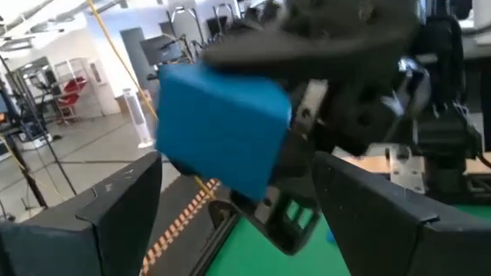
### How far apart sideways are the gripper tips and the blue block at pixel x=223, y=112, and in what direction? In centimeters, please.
Left by 0.7 cm.

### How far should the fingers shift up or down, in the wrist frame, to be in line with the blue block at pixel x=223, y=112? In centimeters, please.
Up by 3.0 cm.

